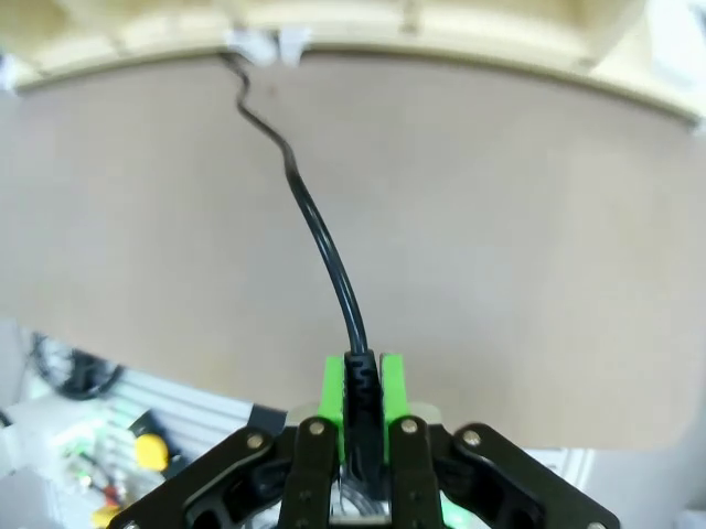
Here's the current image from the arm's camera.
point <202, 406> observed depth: 575 millimetres
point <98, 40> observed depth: 400 millimetres
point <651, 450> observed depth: 357 millimetres
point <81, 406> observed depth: 584 millimetres
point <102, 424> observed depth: 597 millimetres
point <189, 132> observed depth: 447 millimetres
